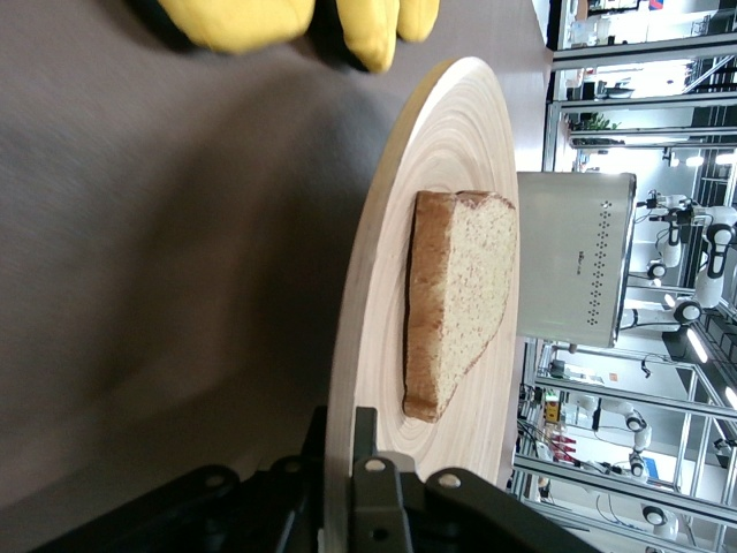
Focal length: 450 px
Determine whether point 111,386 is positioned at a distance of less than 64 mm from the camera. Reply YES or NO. NO.
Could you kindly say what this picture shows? The picture shows a piece of bread on a round wooden board beside a black gripper, with a pale toaster and several white robot arms behind it.
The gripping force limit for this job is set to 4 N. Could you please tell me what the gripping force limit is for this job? The gripping force limit is 4 N.
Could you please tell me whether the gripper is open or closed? The gripper looks closed on the edge of the round wooden board.
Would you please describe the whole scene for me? A black gripper is at the edge of a round wooden board that has a piece of bread on it, above a brownish-grey surface. A pale toaster stands behind the board, and something yellow and black is partly visible at the edge of the view. In the background there are metal frames and white robot arms in a bright indoor space.
